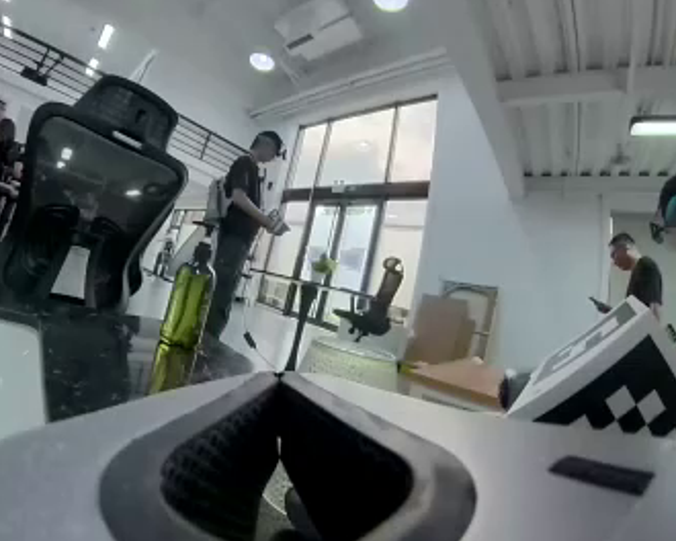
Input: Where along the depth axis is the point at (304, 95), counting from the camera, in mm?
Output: 5182 millimeters
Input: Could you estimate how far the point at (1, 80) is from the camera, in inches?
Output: 97.0 inches
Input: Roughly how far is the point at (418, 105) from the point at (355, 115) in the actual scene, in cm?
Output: 125.9 centimeters
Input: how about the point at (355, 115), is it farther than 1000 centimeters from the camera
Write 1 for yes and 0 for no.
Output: 0
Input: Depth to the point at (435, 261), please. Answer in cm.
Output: 415.5 centimeters
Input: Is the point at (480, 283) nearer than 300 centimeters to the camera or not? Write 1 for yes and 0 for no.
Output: 0
